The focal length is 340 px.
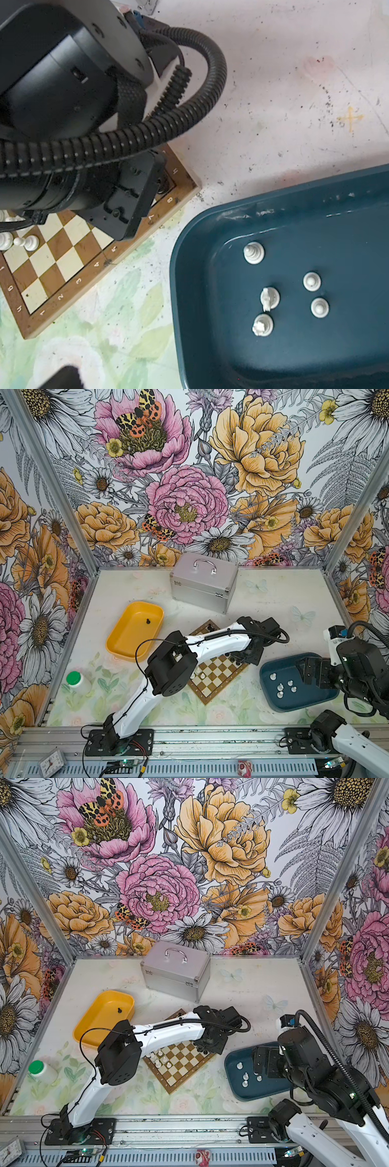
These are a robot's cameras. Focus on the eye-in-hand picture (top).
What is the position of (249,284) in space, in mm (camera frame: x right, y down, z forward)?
(56, 83, 326)

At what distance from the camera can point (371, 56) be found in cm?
33.1

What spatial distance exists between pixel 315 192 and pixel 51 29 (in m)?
0.214

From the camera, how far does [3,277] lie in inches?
16.60

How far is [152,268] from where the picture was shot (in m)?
0.373

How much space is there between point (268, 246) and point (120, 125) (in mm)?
209

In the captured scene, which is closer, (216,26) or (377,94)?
(377,94)

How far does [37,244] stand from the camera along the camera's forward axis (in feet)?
1.349

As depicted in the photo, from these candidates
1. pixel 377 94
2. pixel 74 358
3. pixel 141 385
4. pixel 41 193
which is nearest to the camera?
pixel 41 193

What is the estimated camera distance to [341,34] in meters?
0.348

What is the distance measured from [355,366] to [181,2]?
42.9cm

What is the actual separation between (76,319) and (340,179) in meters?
0.309

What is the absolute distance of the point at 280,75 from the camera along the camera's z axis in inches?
14.35

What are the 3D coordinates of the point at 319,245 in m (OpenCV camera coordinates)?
(0.120, 0.046, 0.308)

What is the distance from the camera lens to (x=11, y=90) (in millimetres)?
149

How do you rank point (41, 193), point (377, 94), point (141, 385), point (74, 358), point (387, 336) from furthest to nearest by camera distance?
point (74, 358), point (141, 385), point (377, 94), point (387, 336), point (41, 193)

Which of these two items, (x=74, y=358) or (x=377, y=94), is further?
(x=74, y=358)

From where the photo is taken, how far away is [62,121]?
0.527 feet

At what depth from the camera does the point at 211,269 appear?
339 millimetres

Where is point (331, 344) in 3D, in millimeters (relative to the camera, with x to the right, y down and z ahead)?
(124, 125, 288)

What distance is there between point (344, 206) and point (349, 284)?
0.221ft

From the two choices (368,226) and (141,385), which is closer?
(368,226)

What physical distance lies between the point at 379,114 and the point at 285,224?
0.143m
